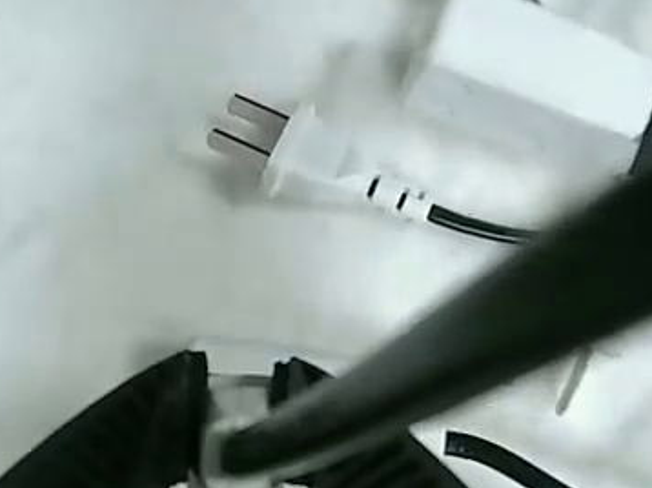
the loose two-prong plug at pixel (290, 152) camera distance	7.2 in
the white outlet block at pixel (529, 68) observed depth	6.8 in
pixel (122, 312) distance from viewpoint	7.5 in
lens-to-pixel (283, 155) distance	7.2 in
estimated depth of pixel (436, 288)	7.5 in
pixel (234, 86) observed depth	8.1 in
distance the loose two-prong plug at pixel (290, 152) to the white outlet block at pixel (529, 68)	2.0 in
